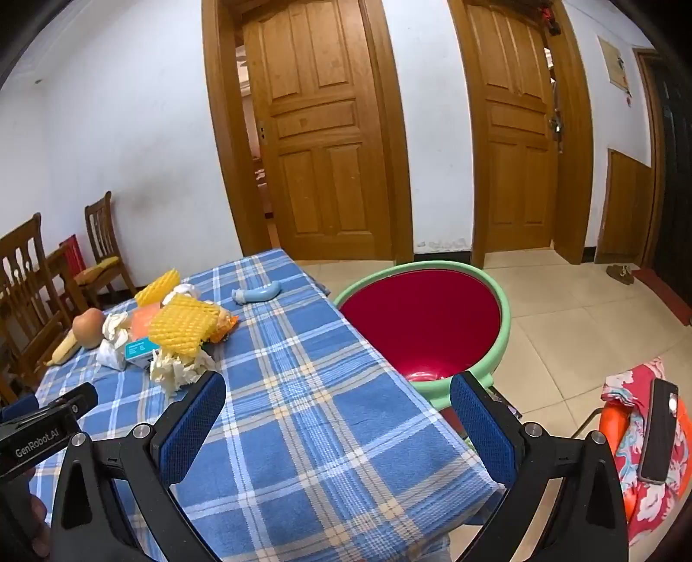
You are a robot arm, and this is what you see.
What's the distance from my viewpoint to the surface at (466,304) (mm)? 393
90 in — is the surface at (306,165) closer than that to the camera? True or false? true
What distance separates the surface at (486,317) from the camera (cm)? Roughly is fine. 35
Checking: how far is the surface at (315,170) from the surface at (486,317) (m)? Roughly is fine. 1.47
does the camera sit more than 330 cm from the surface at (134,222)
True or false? false
